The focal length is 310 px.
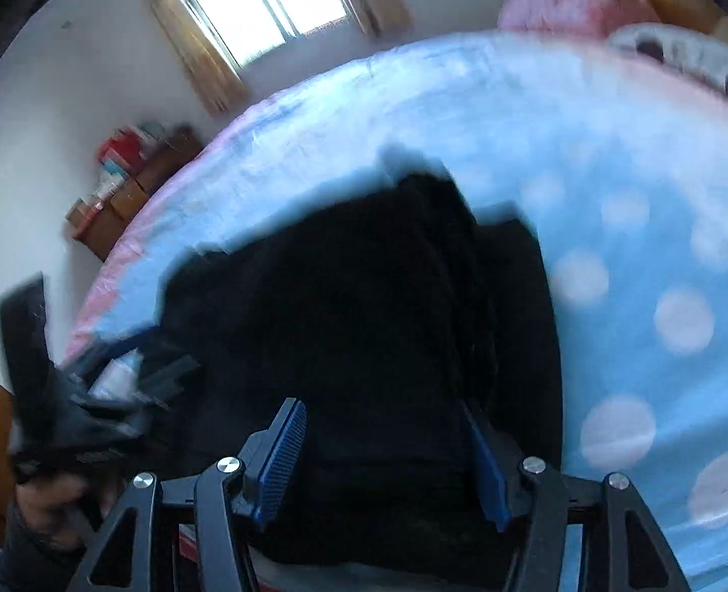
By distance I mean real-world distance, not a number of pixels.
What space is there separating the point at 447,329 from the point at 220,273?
16.2cm

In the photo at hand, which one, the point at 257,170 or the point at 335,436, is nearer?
the point at 335,436

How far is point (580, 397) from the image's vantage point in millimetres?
91

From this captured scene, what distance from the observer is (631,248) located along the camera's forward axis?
106 millimetres

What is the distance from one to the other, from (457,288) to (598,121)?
241 millimetres

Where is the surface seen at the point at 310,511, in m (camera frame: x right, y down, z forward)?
(-0.021, 0.080, 0.094)

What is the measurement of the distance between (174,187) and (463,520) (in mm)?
866

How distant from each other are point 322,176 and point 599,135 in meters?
0.27

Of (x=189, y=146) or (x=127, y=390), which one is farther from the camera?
(x=189, y=146)

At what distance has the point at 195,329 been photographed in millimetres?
187

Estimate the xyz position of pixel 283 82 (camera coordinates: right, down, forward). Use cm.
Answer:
(-61.3, -160.1, 186.0)

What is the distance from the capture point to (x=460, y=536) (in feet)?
0.24

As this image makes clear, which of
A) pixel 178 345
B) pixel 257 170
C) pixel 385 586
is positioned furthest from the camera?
pixel 257 170

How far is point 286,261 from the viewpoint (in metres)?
0.16

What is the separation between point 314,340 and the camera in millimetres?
138

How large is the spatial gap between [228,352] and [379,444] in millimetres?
105

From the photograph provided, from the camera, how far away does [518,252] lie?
5.14 inches

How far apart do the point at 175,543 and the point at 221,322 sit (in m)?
0.14

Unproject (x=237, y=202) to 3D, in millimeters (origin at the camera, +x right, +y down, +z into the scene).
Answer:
(-176, -132, 392)

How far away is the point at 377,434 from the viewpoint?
10.2cm

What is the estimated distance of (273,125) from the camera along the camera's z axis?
0.63 meters

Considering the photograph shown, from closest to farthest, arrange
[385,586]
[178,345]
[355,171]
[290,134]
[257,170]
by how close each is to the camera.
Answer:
[385,586]
[178,345]
[355,171]
[257,170]
[290,134]

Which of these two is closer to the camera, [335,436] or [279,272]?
[335,436]
